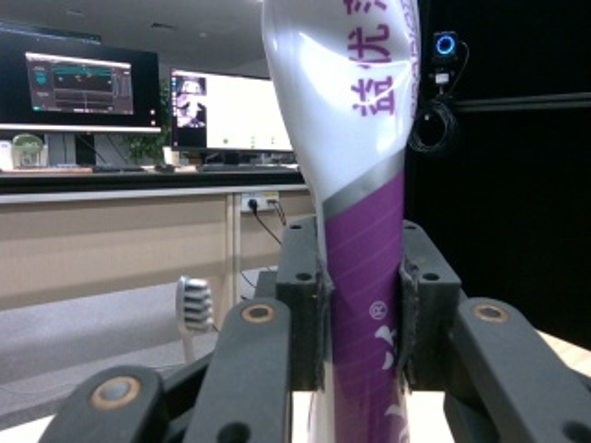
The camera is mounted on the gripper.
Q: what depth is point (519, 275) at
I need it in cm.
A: Approximately 117.3 cm
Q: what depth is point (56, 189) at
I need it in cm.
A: Approximately 91.8 cm
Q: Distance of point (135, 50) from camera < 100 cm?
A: No
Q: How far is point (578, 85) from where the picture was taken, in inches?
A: Approximately 39.8 in
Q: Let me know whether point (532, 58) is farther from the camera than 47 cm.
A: Yes
